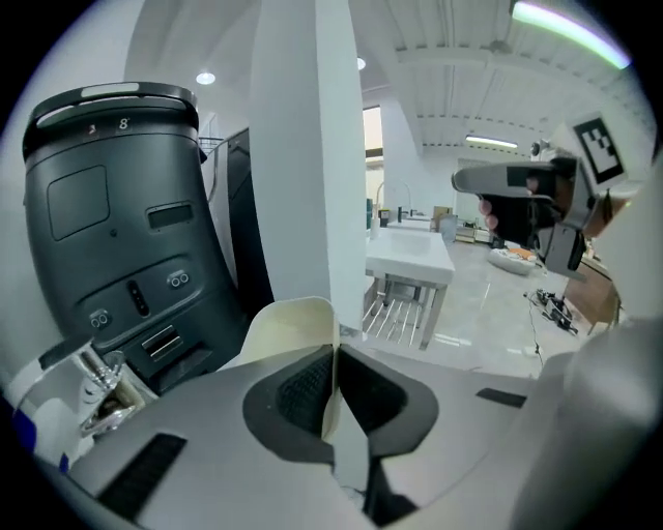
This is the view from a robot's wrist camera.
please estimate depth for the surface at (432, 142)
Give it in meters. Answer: Approx. 3.105 m
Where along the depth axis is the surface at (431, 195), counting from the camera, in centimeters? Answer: Approx. 390.0 cm
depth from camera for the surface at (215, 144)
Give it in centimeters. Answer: Approx. 53.4 cm
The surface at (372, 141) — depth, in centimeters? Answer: Approx. 400.2 cm
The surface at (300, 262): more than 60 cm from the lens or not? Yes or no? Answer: No
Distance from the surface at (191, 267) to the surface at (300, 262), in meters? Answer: Approx. 0.307 m
